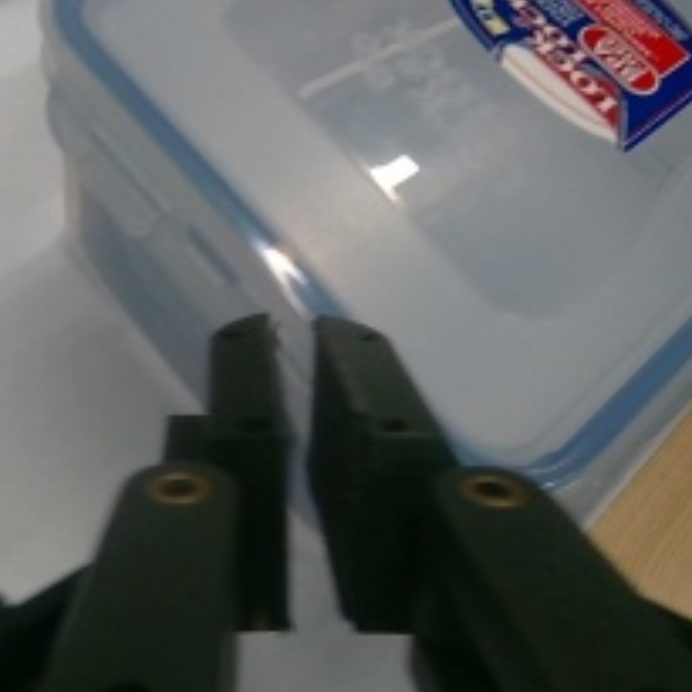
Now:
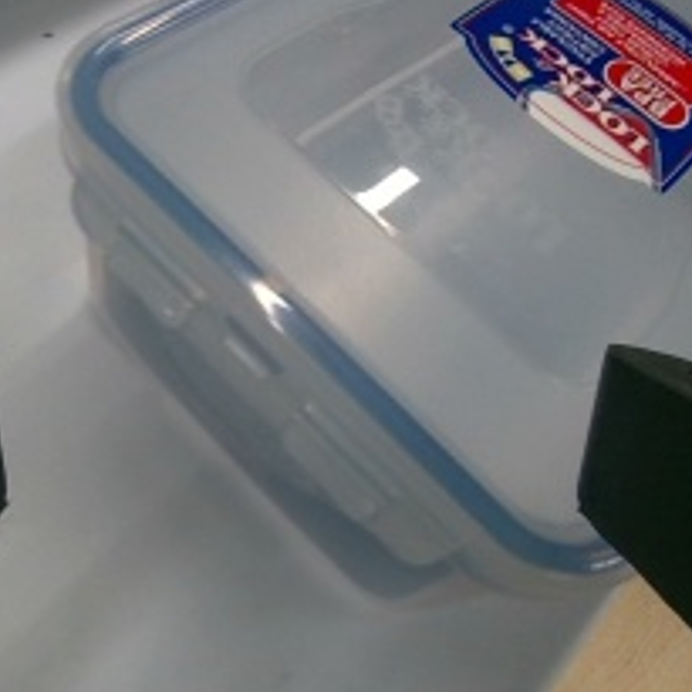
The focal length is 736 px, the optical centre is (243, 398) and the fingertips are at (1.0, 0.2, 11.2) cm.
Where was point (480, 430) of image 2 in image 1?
[434, 354]
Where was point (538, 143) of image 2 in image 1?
[510, 97]
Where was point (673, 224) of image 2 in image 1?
[634, 181]
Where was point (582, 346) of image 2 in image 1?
[538, 287]
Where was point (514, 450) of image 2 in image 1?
[474, 379]
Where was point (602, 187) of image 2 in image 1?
[568, 142]
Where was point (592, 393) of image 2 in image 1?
[548, 332]
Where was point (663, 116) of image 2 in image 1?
[633, 81]
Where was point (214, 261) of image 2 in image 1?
[182, 173]
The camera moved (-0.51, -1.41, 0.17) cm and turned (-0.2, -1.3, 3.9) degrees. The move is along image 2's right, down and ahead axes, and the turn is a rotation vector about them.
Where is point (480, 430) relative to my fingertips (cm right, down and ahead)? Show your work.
In image 1: (434, 354)
Lens distortion: small
With the camera's turn undone = (434, 354) rotated by (0.2, 1.3, -3.9) degrees = (448, 338)
Shift in y = 338 - 430 = -92 px
Pixels from centre = 338 - 398 = -60 px
Depth = (focal length * move down - pixels from centre * move ahead) / shift = (736 * (-1.41) - (-60) * 0.17) / (-92) = (-1037.76 - (-10.2)) / (-92) = -1027.56 / (-92) = 11.2 cm
Right of the camera = (x - centre x) * depth / focal length = (480 - 243) * 11.2 / 736 = 3.6 cm
Down from the camera = (y - centre y) * depth / focal length = (430 - 398) * 11.2 / 736 = 0.5 cm
Offset = (right, down, depth) - fingertips = (3.6, 0.5, 11.2) - (1.0, 0.2, 11.2) = (2.6, 0.3, 0.0) cm
Would closing now pinch that exact spot? maybe
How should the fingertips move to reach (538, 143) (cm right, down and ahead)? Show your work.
In image 1: (510, 97)
Lens distortion: small
With the camera's turn undone = (510, 97) rotated by (0.2, 1.3, -3.9) degrees = (508, 73)
Shift in y = 73 - 143 = -70 px
Pixels from centre = 73 - 398 = -325 px
Depth = (focal length * move down - pixels from centre * move ahead) / shift = (736 * (-1.41) - (-325) * 0.17) / (-70) = (-1037.76 - (-55.25)) / (-70) = -982.51 / (-70) = 14.0 cm
Right of the camera = (x - centre x) * depth / focal length = (538 - 243) * 14.0 / 736 = 5.6 cm
Down from the camera = (y - centre y) * depth / focal length = (143 - 398) * 14.0 / 736 = -4.9 cm
Offset = (right, down, depth) - fingertips = (5.6, -4.9, 14.0) - (1.0, 0.2, 11.2) = (4.6, -5.1, 2.8) cm
Would closing now pinch that exact spot? no
